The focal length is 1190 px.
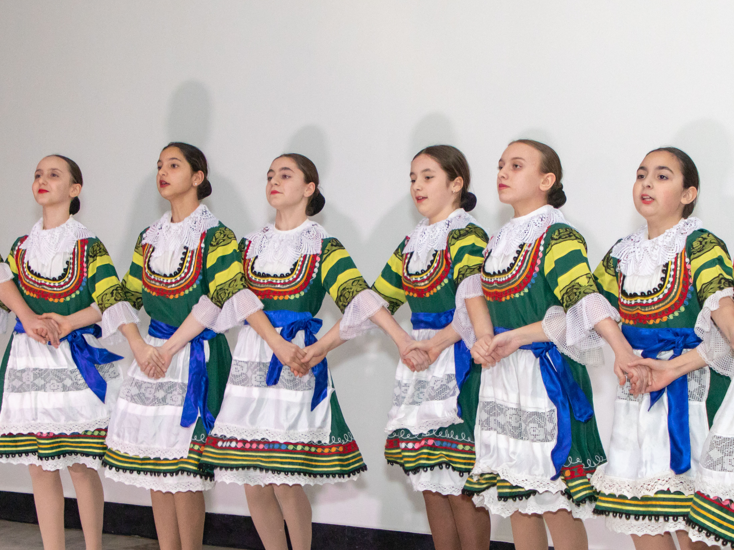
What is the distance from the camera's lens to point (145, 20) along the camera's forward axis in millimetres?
5496

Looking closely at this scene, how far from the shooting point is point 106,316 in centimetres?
410

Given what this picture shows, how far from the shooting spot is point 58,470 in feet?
13.9

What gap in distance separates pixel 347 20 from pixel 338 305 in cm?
149

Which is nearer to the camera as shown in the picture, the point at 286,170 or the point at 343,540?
the point at 286,170

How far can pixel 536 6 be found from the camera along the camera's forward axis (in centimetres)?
447

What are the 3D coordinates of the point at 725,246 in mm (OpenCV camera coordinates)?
(1022, -80, 3359)

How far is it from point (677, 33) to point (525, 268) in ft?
4.45

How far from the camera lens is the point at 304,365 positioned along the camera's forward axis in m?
3.80

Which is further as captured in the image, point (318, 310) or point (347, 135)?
point (347, 135)

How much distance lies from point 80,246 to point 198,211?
43cm

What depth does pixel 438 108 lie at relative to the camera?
4.68m

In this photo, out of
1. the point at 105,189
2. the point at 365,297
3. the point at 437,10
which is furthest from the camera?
the point at 105,189

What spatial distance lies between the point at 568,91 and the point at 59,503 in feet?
7.79

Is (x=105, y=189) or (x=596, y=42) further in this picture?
(x=105, y=189)

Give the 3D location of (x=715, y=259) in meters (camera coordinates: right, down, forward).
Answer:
(0.87, -0.04, 2.94)

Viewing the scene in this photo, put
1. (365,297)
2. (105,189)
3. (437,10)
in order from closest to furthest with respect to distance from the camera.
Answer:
(365,297), (437,10), (105,189)

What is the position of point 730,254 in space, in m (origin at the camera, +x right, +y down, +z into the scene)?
(1.22, -0.07, 3.96)

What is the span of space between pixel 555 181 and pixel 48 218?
185 cm

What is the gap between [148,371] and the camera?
3962 mm

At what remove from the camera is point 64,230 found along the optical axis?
4.18 meters

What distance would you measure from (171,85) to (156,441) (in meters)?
2.04

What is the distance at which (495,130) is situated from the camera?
4.53 m
